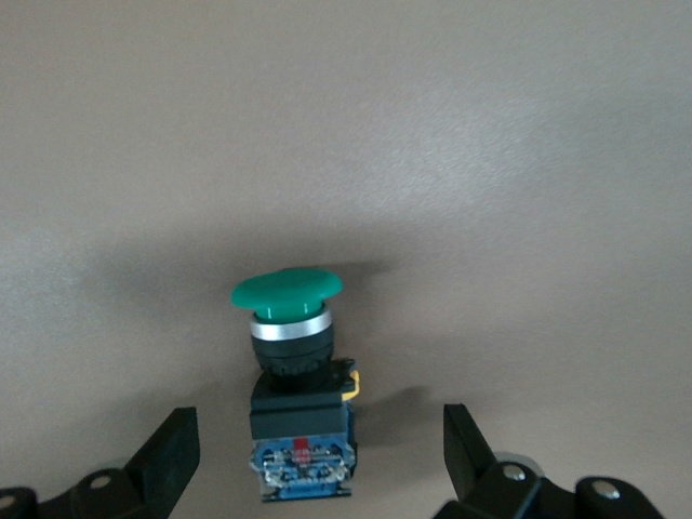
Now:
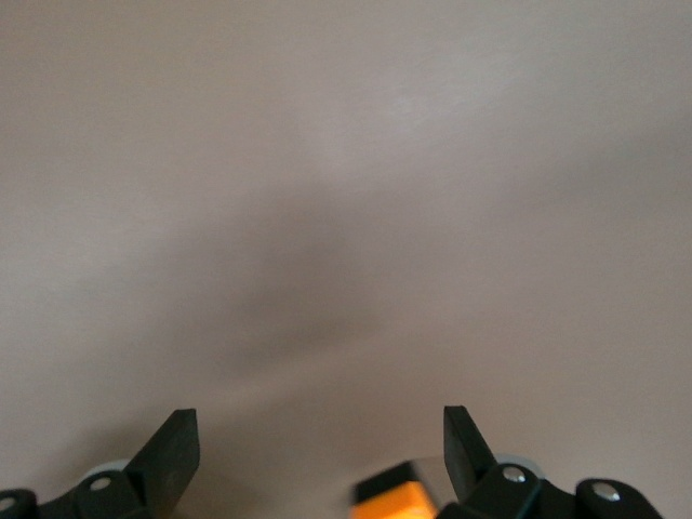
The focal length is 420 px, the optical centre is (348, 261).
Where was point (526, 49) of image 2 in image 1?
[561, 111]
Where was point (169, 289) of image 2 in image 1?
out of view
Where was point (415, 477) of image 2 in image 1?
out of view
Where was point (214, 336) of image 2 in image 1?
out of view
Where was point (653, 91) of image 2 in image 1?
out of view
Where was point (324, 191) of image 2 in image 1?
[106, 353]
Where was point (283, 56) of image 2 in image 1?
[39, 60]
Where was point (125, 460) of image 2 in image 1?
on the gripper
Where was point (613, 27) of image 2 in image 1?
out of view
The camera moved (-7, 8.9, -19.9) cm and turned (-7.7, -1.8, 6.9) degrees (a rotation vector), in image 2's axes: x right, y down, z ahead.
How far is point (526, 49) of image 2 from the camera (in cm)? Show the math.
In image 1: (561, 111)
Lens distortion: small
Without the rotation = (561, 111) rotated by (7.7, 1.8, -6.9) degrees = (568, 12)
Disparity in x = 568 - 526 = 42 px
Pixels from centre = 568 - 348 = 220 px
Depth = (focal length × move right - pixels from centre × move ahead) / disparity = (420 × (-7) - 220 × (-19.9)) / 42 = (-2940 - (-4378)) / 42 = 1438 / 42 = 34.2 cm
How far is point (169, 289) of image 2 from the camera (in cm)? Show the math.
In image 1: out of view, so can't triangulate
Depth ≈ 40.7 cm
